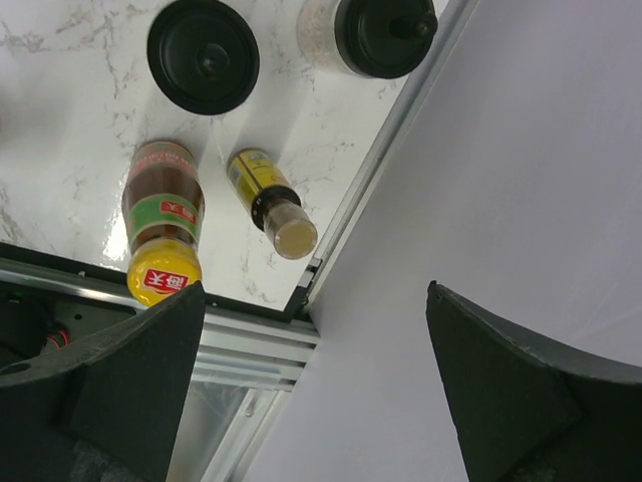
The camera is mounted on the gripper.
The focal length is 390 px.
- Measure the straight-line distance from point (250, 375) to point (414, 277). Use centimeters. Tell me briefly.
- Point (414, 277) lies at a distance from point (250, 375) of about 23 centimeters.
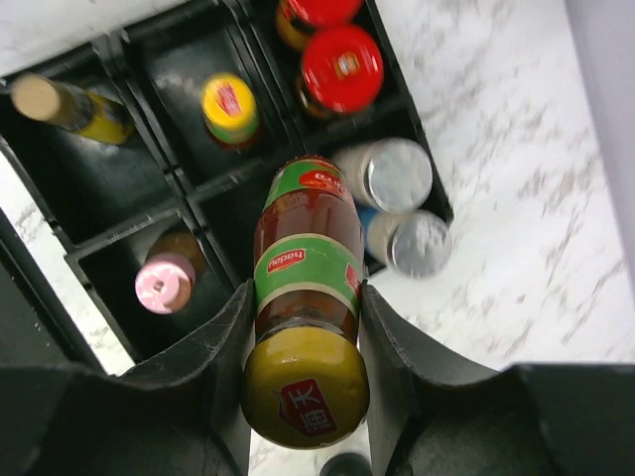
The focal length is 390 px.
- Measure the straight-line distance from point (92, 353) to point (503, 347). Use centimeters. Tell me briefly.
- Point (503, 347) lies at a distance from point (92, 353) of about 54 centimeters.
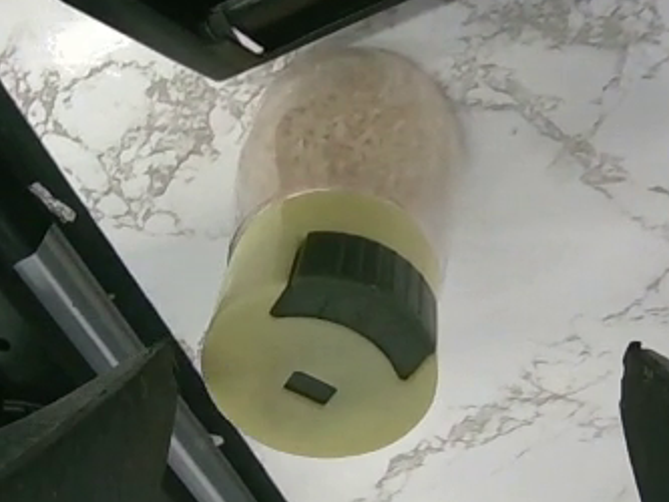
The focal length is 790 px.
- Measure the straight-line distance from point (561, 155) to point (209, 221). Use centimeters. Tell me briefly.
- Point (209, 221) lies at a distance from point (561, 155) of about 12 centimeters.
